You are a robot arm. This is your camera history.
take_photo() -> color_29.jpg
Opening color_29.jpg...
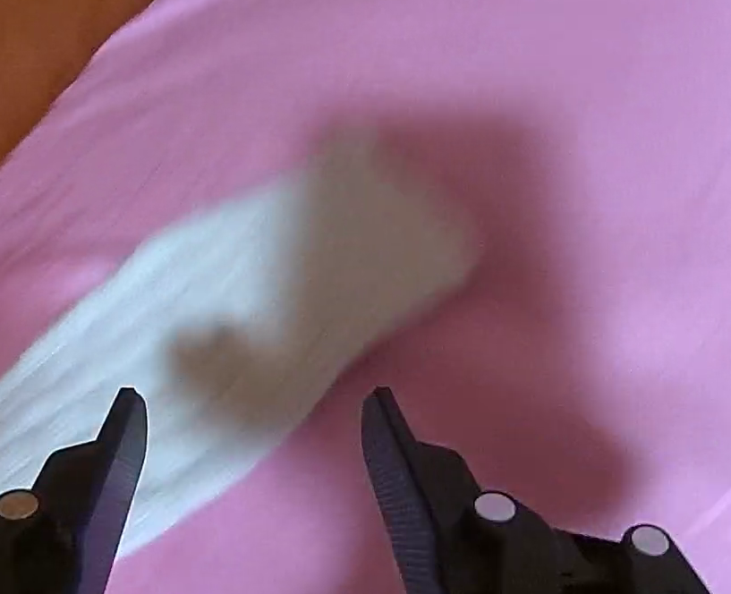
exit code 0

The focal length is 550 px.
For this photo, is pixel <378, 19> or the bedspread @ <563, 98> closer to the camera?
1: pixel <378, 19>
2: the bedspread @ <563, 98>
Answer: 2
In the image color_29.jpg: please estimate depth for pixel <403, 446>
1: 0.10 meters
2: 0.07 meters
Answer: 1
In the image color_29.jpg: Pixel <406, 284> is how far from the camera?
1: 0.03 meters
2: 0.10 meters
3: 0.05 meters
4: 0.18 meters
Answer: 4
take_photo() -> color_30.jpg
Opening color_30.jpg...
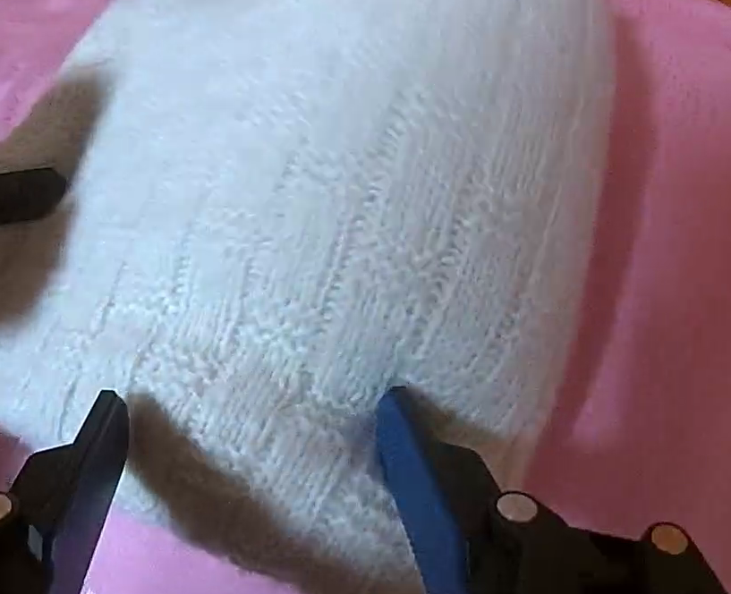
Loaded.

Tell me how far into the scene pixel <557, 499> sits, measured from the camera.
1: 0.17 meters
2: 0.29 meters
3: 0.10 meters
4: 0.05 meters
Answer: 1
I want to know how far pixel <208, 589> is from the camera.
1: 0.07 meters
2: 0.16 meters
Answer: 2
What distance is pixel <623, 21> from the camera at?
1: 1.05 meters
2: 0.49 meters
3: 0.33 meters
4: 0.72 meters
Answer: 3
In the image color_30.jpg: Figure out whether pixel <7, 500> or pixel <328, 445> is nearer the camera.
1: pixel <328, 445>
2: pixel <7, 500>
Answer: 2
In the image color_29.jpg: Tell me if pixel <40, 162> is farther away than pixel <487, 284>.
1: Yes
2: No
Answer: 1
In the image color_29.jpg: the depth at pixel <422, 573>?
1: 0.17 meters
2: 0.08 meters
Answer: 2
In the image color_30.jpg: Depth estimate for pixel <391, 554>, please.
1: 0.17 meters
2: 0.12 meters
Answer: 2
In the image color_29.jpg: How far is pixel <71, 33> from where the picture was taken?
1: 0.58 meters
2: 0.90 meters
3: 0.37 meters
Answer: 3
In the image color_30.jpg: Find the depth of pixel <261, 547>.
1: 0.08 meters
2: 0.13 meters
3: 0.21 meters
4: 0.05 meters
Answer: 2
